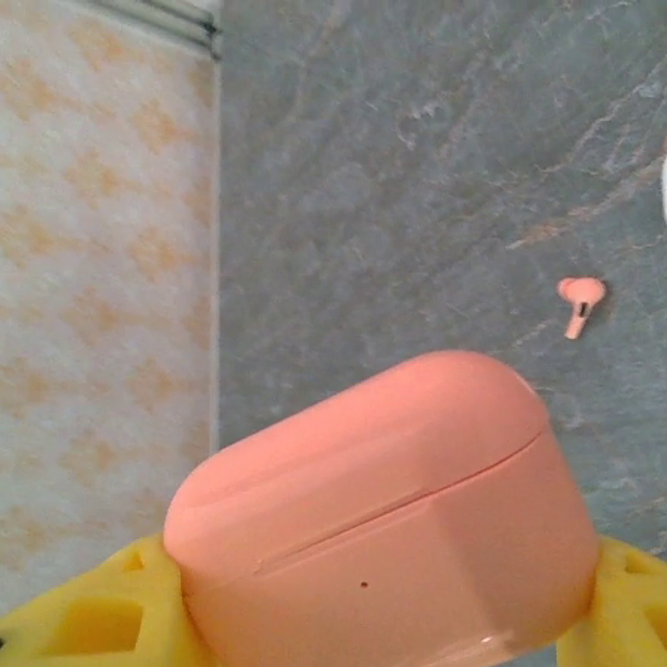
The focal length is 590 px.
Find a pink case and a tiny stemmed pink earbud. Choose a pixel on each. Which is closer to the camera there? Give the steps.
Pink case: at (393, 540), depth ≈ 7.4 cm
Tiny stemmed pink earbud: at (581, 291), depth ≈ 28.2 cm
Depths: 7.4 < 28.2
Closer: pink case
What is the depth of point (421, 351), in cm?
37.6
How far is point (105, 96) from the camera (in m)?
0.60
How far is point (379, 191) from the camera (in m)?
0.41
